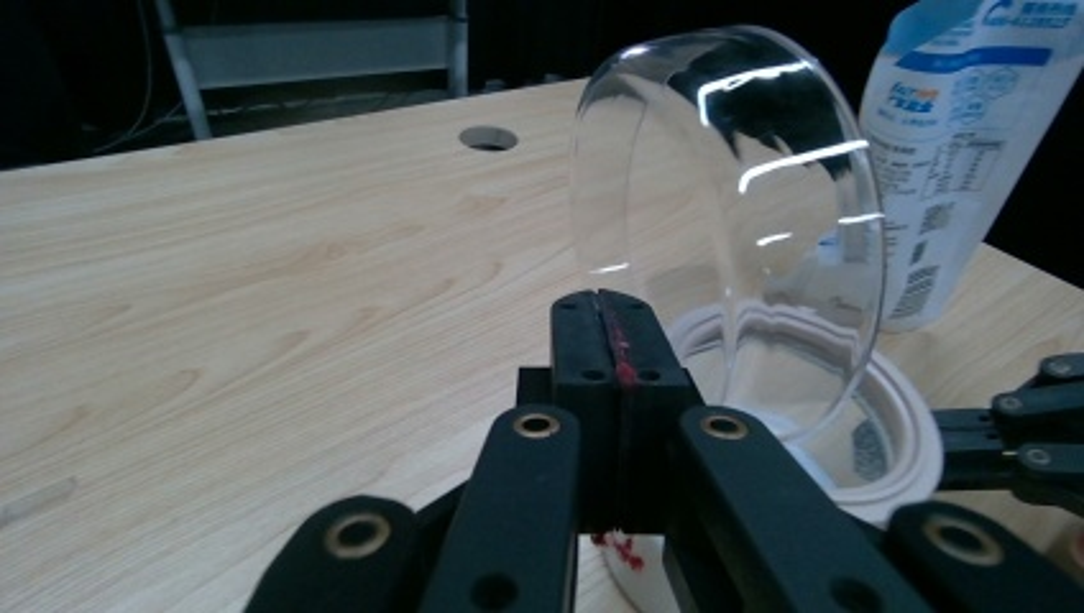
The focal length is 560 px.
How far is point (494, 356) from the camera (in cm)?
27.9
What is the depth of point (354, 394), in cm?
25.2
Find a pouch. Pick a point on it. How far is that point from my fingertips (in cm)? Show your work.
Where the fingertips would meet: at (589, 343), depth ≈ 11.4 cm
Pouch: at (954, 141), depth ≈ 25.9 cm
Forward = object depth − fingertip depth = 25.9 − 11.4 = 14.5 cm
Right of the fingertips ≈ 18.4 cm
Down from the fingertips ≈ -8.5 cm
Distance = √(forward² + right² + down²) = √(14.5² + 18.4² + (-8.5)²) = 24.9 cm
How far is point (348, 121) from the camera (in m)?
0.459
